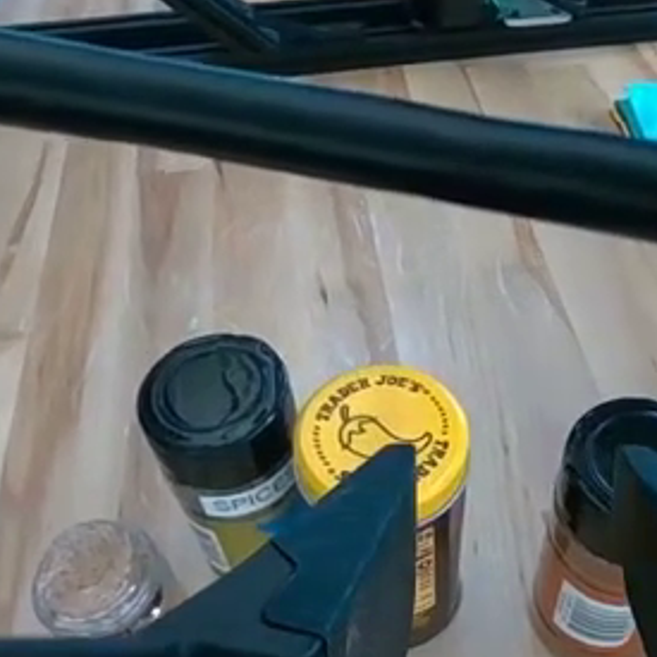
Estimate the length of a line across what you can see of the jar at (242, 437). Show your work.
Physical size ≈ 4.1 cm
Endpoints: (168, 475), (294, 412)
Apparent size = √((294 - 168)² + (475 - 412)²) = 141 px
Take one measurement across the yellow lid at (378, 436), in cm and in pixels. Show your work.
Physical size ≈ 4.7 cm
Endpoints: (297, 423), (467, 452)
Apparent size = √((467 - 297)² + (452 - 423)²) = 172 px
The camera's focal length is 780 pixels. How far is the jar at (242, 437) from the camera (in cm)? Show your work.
Depth = focal length · physical size / apparent size = 780 · 4.1 / 141 = 22.7 cm
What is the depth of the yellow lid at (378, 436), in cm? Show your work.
Depth = focal length · physical size / apparent size = 780 · 4.7 / 172 = 21.3 cm
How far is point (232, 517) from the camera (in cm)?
24.0
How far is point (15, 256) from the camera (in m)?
0.417
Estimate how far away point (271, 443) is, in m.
0.226
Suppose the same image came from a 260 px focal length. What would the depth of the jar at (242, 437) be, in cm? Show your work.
Depth = focal length · physical size / apparent size = 260 · 4.1 / 141 = 7.6 cm
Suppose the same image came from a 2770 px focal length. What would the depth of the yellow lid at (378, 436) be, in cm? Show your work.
Depth = focal length · physical size / apparent size = 2770 · 4.7 / 172 = 75.7 cm
